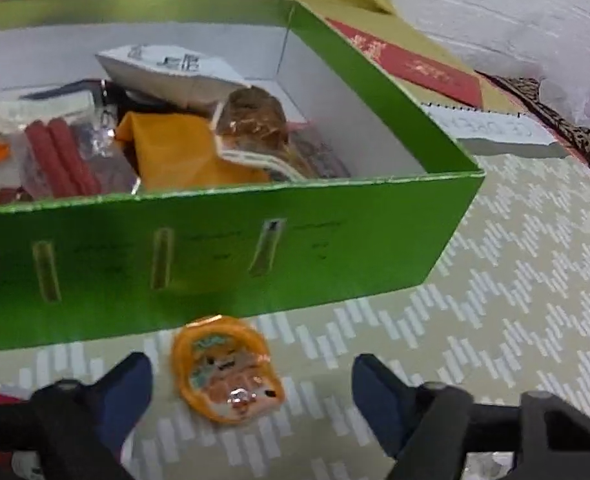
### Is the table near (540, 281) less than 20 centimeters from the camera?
No.

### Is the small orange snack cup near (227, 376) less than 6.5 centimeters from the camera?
No.

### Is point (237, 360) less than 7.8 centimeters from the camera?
No.

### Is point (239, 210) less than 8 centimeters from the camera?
No.

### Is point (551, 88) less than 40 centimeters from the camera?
No.

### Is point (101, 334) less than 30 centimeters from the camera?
Yes.

